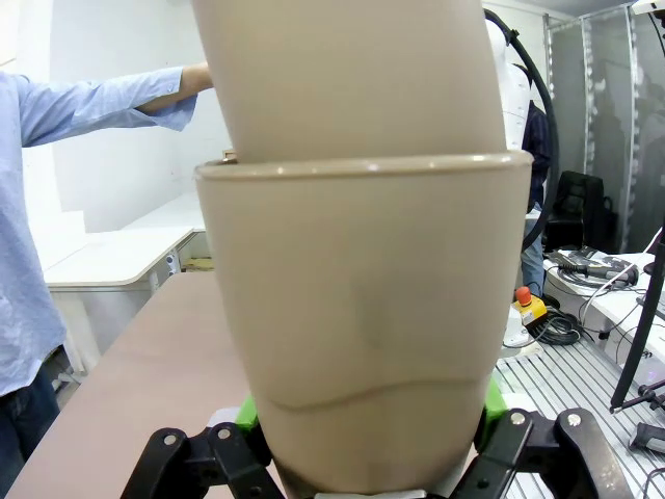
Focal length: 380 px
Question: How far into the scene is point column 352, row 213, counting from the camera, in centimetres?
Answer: 6.6 centimetres

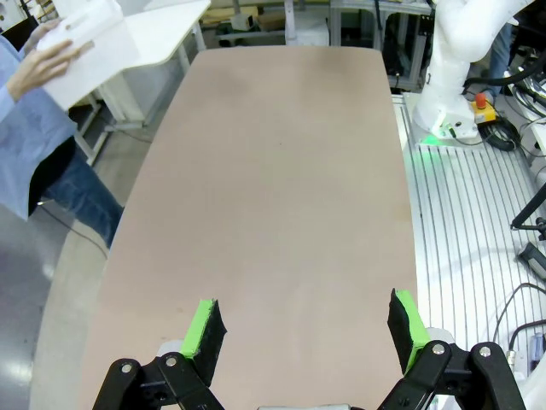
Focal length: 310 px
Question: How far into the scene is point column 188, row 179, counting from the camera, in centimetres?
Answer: 65.5 centimetres

